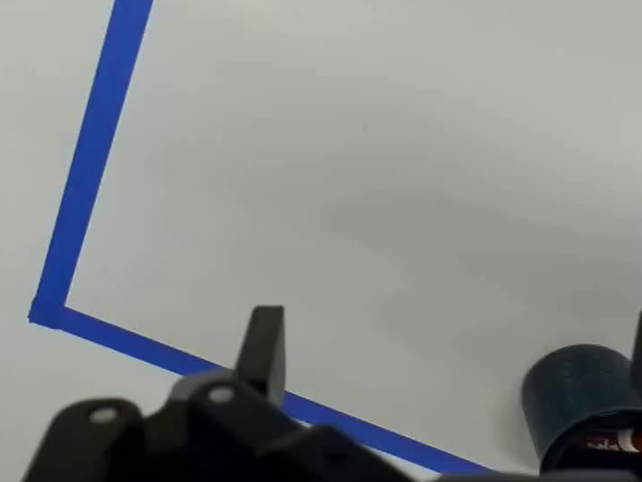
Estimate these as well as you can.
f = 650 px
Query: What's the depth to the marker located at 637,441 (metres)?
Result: 0.435 metres.
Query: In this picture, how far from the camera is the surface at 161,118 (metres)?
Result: 0.467 metres.
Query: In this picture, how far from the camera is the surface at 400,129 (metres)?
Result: 0.455 metres.
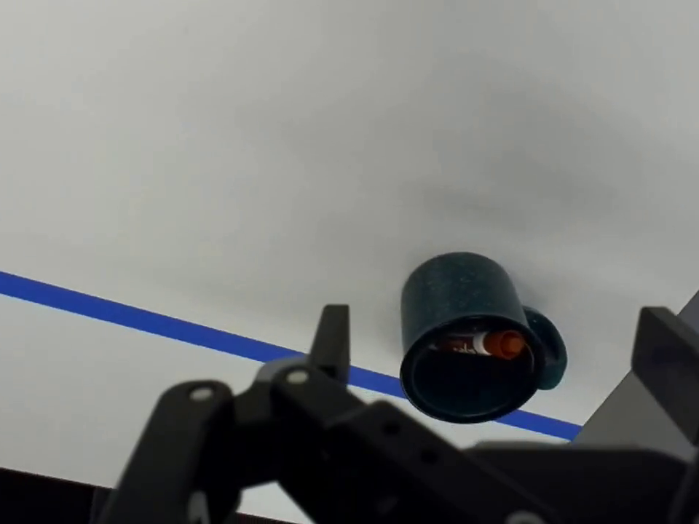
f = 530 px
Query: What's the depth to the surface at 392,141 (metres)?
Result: 0.379 metres.
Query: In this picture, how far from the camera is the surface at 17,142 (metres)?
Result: 0.393 metres.
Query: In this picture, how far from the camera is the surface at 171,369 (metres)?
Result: 0.504 metres.
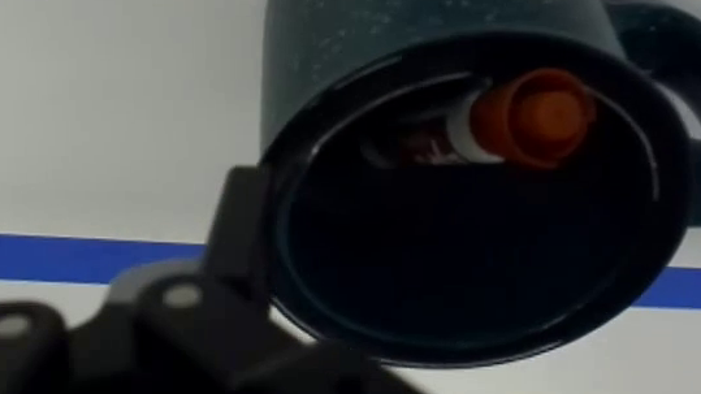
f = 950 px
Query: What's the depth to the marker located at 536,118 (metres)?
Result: 0.178 metres.
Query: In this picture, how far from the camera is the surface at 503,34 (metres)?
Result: 0.189 metres.
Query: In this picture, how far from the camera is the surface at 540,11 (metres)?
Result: 0.200 metres.
